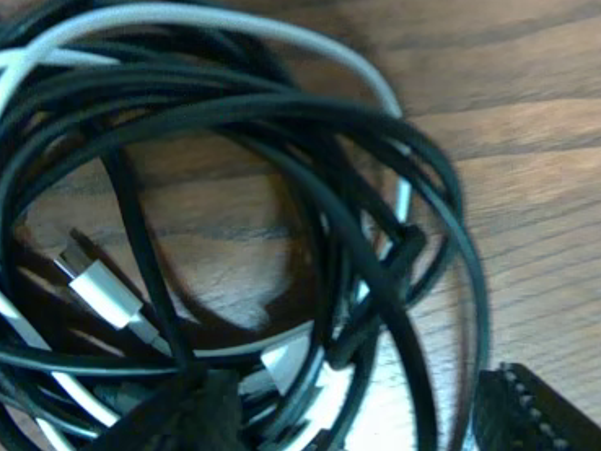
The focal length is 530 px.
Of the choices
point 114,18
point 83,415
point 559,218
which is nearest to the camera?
point 114,18

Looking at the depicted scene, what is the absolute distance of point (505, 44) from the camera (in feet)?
0.476

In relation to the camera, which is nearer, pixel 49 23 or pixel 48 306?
pixel 49 23

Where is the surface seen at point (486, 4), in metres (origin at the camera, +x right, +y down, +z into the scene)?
(0.053, -0.063, 0.143)

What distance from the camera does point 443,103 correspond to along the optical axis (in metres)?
0.146

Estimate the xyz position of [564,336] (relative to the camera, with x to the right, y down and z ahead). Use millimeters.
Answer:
(82, 35, 158)

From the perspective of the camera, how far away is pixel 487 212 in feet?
0.495

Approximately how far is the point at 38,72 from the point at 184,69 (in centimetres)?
3.0

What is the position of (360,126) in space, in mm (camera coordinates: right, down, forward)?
(13, -21, 110)

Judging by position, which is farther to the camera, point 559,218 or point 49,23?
point 559,218

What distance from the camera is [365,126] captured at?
0.358 ft

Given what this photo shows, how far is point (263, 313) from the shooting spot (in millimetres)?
149

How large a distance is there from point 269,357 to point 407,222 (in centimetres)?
5.3

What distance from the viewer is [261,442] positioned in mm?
131

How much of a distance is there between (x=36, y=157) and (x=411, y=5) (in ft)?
0.331

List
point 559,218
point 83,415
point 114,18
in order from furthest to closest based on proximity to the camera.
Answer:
point 559,218 → point 83,415 → point 114,18

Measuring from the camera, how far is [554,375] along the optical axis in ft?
0.522

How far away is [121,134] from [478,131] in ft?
0.310

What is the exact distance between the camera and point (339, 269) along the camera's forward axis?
12.9 cm

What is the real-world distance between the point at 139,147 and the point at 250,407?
7.2 centimetres

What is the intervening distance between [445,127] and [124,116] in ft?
0.276

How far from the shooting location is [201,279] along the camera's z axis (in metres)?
0.147

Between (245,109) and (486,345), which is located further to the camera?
(486,345)
